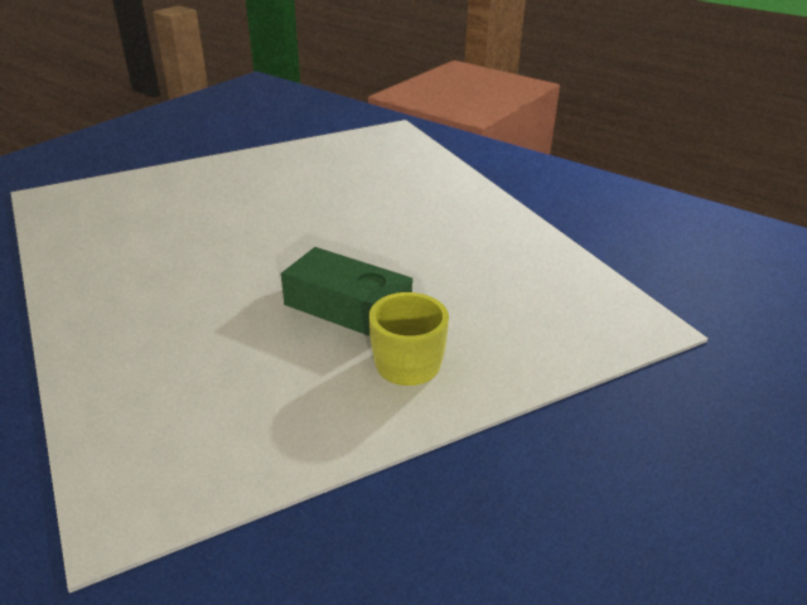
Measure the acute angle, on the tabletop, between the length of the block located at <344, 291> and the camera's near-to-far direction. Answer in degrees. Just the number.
61

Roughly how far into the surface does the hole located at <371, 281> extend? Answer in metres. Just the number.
0.003

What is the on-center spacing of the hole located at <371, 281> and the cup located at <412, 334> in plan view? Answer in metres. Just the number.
0.061

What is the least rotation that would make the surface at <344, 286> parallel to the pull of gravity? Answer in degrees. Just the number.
89

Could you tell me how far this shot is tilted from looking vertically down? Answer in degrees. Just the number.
54

